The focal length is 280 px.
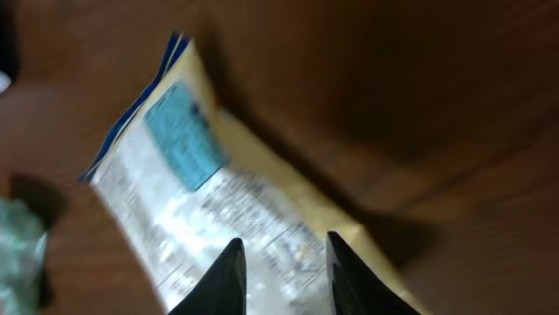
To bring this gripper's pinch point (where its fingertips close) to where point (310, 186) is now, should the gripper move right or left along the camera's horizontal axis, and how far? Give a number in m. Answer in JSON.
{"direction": "right", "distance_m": 0.022}

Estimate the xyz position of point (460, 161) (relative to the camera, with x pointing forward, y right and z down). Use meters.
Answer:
(0.161, 0.106, 0.003)

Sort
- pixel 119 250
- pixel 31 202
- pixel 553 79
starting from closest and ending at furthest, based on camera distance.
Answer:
pixel 553 79
pixel 119 250
pixel 31 202

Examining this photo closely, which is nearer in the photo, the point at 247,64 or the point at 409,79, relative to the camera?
the point at 409,79

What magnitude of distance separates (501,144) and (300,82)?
4.77 inches

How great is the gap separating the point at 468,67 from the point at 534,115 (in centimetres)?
4.2

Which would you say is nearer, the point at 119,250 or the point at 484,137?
the point at 484,137

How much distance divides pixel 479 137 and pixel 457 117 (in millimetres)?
16

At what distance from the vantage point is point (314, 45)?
7.31 inches

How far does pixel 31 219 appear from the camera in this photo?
0.747 ft

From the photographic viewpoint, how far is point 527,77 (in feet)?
0.503

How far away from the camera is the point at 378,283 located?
0.062 metres

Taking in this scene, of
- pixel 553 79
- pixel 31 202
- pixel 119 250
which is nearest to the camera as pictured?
pixel 553 79

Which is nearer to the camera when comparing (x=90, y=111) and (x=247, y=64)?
(x=247, y=64)

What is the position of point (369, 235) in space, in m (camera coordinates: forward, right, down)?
(0.175, 0.057, 0.049)

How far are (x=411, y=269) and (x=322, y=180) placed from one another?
0.074m

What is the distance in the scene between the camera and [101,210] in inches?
9.15

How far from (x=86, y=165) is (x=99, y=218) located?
0.149 ft

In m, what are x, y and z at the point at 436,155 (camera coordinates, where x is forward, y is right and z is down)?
(0.165, 0.093, 0.000)

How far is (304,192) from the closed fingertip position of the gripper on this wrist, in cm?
8.4

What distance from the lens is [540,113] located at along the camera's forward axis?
5.95 inches

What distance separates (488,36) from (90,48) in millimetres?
290

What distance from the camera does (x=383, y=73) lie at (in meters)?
0.174

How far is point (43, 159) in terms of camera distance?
251mm

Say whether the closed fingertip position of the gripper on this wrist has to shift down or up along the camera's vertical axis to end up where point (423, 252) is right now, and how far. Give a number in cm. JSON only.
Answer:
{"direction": "down", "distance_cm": 2.2}

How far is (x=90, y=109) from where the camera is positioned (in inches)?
9.33

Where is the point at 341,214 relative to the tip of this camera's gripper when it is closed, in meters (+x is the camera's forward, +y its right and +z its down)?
(0.081, 0.041, 0.002)
